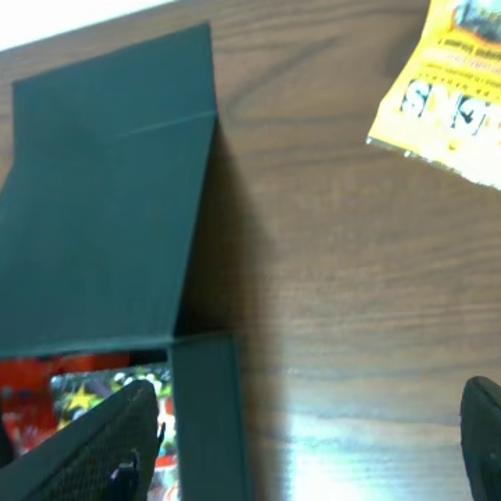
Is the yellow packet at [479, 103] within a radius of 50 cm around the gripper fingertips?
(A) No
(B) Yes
B
